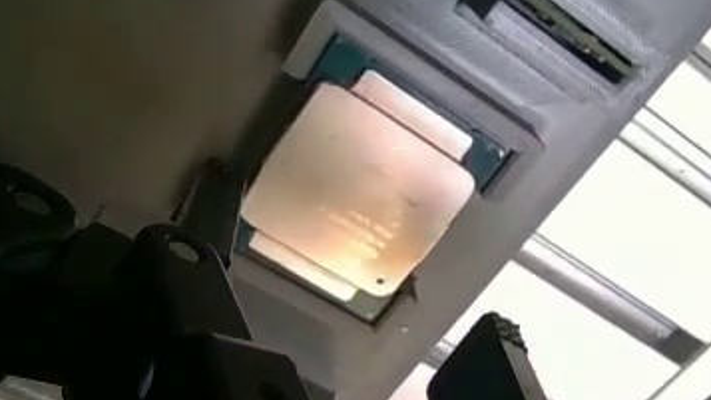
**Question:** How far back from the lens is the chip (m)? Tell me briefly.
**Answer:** The depth at the chip is 0.185 m.

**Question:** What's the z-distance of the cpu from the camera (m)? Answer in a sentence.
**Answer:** Looking through the camera, the cpu is about 0.172 m away.

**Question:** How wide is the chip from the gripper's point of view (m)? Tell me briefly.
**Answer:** The estimated width of the chip is 0.042 m.

